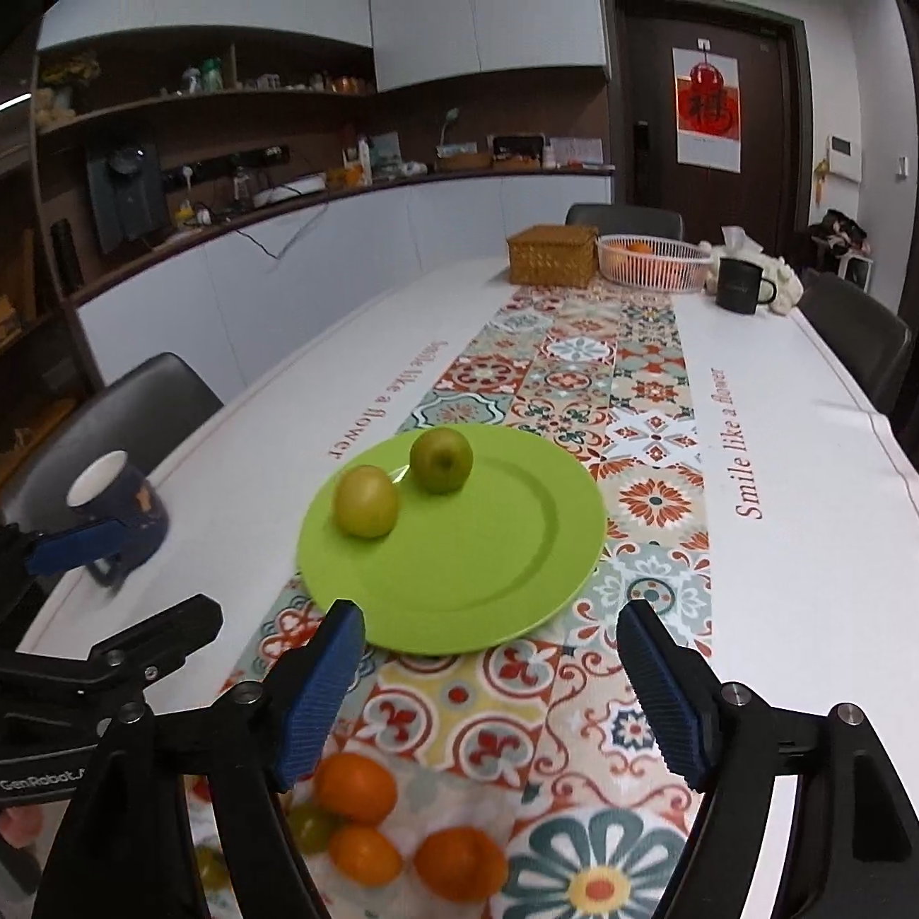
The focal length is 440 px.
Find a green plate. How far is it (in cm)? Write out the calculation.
Pixel: (474, 566)
Endpoints: (298, 559), (606, 521)
Size in the image = sqrt((606 - 298)^2 + (559 - 521)^2) = 310 px
Real size: about 21.3 cm
Depth = focal length * real size / size in the image = 440 * 21.3 / 310 = 30.2 cm
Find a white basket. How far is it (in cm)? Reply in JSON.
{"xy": [678, 266], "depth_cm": 70.9}
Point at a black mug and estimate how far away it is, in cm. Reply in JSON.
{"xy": [737, 285], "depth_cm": 63.7}
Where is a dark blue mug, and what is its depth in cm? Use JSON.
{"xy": [124, 489], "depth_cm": 27.8}
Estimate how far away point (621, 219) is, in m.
1.071
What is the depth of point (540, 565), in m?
0.277
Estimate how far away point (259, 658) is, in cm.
24.2
